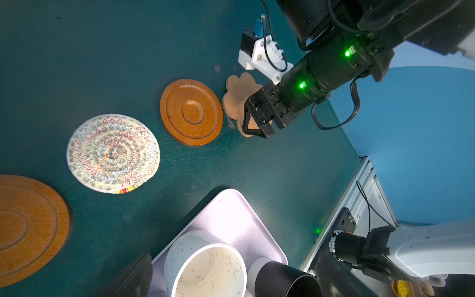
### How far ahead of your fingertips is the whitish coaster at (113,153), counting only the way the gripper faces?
Estimated 151 millimeters.

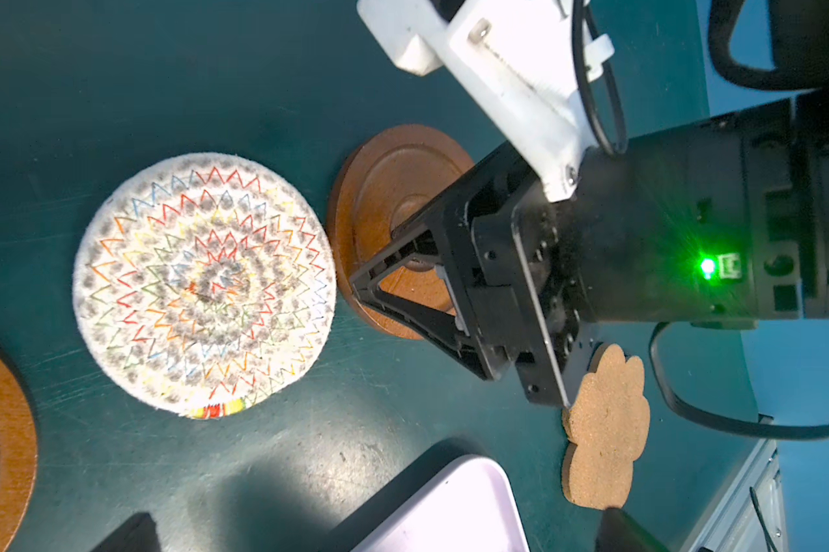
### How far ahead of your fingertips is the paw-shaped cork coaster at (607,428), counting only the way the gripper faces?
Estimated 198 millimeters.

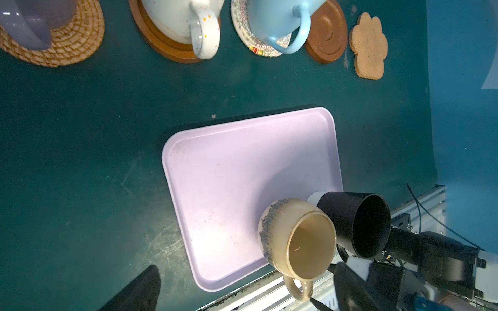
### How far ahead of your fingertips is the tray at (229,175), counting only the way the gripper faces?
Estimated 174 millimeters.

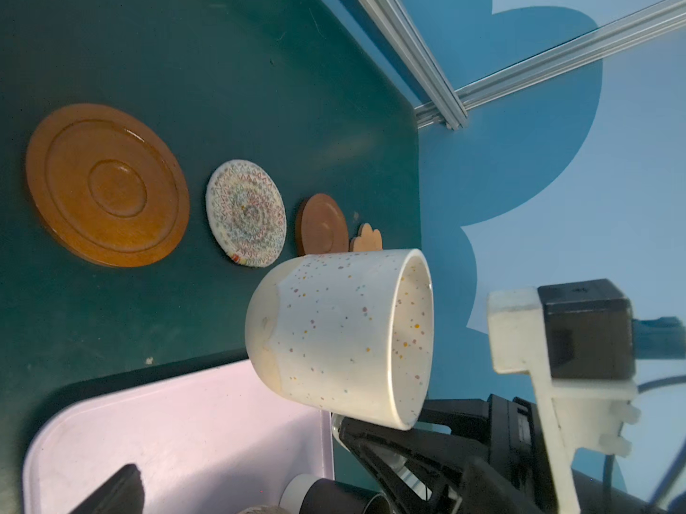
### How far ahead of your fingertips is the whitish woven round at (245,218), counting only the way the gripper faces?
Estimated 258 millimeters.

